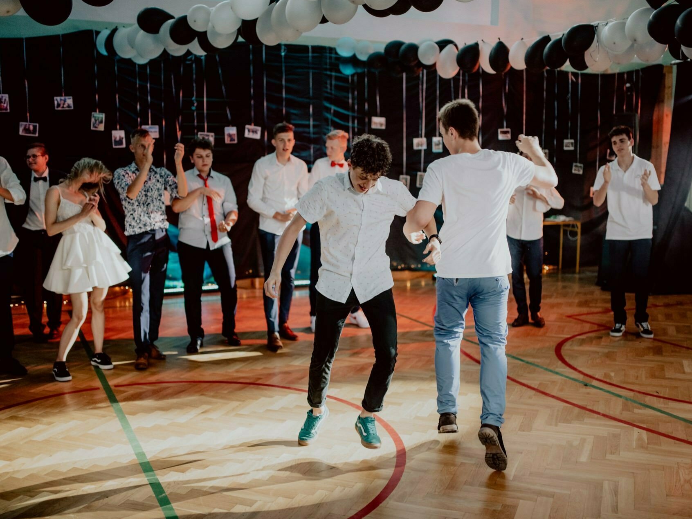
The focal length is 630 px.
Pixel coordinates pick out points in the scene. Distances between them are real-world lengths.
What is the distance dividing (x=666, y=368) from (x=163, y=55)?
21.5 ft

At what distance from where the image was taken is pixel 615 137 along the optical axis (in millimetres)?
5252

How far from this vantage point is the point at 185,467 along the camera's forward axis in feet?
9.62

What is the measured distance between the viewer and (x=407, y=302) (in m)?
7.19

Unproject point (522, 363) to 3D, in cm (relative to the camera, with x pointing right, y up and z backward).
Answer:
(130, -77, -459)

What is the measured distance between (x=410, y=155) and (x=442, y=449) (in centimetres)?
675

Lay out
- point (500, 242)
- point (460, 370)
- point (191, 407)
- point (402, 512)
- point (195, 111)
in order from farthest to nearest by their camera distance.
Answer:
point (195, 111), point (460, 370), point (191, 407), point (500, 242), point (402, 512)

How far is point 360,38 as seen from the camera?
27.4ft

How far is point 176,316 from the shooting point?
258 inches

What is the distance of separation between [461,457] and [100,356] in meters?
2.85

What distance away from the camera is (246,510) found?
2.52 meters

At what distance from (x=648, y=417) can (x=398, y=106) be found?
6.55 meters

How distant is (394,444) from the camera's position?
315 cm

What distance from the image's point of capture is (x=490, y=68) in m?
6.81

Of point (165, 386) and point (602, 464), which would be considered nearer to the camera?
point (602, 464)

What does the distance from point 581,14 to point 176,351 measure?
788 cm

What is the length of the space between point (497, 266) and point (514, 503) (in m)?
1.03

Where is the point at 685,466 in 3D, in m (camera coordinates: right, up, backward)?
(1.55, -0.95, -2.84)

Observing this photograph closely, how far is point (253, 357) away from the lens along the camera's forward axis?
4.88 m

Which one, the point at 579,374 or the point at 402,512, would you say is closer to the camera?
the point at 402,512

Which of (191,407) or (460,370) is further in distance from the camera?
(460,370)

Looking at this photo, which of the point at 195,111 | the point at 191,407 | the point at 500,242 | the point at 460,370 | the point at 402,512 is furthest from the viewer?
the point at 195,111

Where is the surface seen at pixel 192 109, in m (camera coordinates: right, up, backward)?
(-1.96, 1.92, -8.01)
